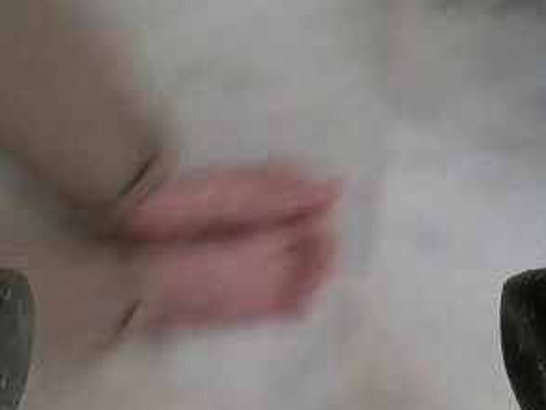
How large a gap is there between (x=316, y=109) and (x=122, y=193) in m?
0.265

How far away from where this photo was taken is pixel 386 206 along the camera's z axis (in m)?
0.762

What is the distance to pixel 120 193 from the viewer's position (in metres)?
0.616

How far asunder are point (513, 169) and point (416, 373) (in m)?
0.232

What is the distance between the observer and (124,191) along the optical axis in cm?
61.8

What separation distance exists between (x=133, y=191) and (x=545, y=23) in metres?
0.482

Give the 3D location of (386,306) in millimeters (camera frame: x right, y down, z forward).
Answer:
(104, 95, 716)

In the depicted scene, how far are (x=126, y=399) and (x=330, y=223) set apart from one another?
0.856 ft

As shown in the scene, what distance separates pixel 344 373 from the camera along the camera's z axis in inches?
27.47

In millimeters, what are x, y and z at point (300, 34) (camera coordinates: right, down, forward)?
(28, -179, 824)

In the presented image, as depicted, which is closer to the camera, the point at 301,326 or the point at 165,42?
the point at 301,326

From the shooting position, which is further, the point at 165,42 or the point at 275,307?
the point at 165,42

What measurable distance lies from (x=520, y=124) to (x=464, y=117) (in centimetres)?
5.6

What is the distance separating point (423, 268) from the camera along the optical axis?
0.729m

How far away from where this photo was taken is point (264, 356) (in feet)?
2.340

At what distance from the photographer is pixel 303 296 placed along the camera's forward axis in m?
0.719

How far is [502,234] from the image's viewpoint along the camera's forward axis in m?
0.743

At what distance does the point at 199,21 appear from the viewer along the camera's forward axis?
2.726 feet

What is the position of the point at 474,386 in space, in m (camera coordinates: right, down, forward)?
(0.176, 0.161, 0.681)

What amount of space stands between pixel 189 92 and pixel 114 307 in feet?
1.002
